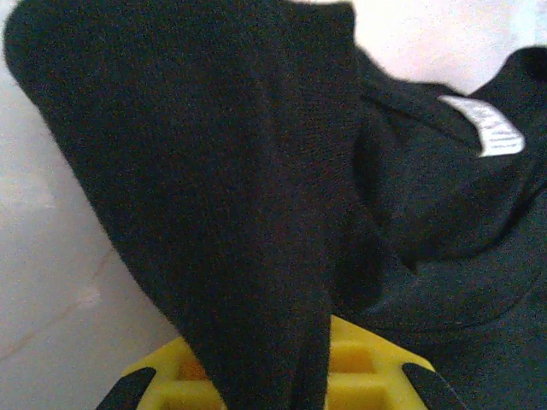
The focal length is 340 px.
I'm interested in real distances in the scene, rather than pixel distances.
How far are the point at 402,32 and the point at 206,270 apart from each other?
0.191m

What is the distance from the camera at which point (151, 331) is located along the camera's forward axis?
0.098 m

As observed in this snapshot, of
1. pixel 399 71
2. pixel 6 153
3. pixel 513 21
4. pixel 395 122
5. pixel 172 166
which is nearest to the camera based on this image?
pixel 172 166

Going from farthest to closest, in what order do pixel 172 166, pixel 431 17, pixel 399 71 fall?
1. pixel 431 17
2. pixel 399 71
3. pixel 172 166

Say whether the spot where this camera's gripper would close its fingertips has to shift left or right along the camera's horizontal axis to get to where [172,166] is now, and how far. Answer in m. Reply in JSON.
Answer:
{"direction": "left", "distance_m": 0.017}

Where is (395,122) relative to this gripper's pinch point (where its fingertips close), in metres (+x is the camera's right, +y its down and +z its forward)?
(0.039, -0.062, 0.019)

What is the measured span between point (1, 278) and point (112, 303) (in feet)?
0.086

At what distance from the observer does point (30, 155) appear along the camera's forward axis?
0.086m

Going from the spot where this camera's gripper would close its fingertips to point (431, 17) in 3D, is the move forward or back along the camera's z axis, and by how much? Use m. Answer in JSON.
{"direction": "forward", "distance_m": 0.113}

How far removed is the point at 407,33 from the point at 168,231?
194 mm

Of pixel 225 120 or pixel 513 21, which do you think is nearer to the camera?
pixel 225 120

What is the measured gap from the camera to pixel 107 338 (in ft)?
0.300

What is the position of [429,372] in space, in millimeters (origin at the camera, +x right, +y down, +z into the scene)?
(29, 31, 61)

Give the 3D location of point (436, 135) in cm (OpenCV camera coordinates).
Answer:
(5.5, -2.3, 11.3)

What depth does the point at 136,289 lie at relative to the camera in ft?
0.318

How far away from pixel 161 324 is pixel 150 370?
0.039 m

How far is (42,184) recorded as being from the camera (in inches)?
3.42

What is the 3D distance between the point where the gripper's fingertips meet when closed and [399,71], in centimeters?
15.4

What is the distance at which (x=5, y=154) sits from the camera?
0.273 ft

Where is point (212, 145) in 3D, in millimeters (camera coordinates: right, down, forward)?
(-10, -9, 53)

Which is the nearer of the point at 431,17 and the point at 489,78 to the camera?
the point at 431,17

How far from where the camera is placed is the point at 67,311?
8.7 cm

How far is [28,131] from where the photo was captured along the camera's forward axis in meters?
0.086

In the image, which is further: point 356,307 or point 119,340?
point 356,307

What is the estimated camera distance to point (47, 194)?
0.087 meters

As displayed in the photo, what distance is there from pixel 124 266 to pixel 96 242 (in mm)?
10
